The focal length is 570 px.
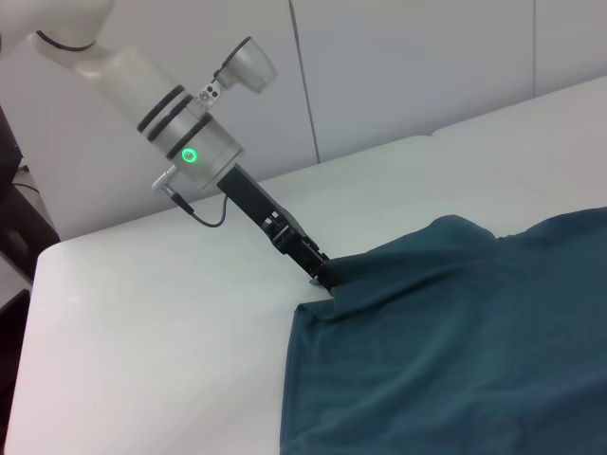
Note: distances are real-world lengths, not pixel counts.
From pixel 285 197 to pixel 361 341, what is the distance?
0.330m

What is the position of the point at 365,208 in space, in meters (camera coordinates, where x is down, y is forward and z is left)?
(-0.026, 0.714, -0.070)

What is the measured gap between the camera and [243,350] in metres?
0.519

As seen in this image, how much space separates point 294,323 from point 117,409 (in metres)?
0.166

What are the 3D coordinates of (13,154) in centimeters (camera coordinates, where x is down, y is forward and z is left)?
(-17.9, 139.8, 71.3)

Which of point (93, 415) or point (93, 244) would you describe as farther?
point (93, 244)

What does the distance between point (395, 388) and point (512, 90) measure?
620 mm

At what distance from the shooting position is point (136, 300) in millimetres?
625

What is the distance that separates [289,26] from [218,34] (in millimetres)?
94

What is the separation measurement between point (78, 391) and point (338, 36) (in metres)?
0.543

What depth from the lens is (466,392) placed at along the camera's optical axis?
1.396ft

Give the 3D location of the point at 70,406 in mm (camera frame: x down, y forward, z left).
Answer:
(152, 498, 205)

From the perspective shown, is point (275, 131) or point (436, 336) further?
point (275, 131)

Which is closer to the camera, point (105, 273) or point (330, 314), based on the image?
point (330, 314)

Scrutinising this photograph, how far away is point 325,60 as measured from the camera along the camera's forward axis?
0.791m

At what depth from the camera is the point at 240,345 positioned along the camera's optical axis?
525mm

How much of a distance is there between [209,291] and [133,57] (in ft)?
0.844

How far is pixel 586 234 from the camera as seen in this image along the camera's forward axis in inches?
22.34

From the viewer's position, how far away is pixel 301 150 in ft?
2.782

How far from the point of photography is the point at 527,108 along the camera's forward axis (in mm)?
893

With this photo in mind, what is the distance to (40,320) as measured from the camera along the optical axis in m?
0.626
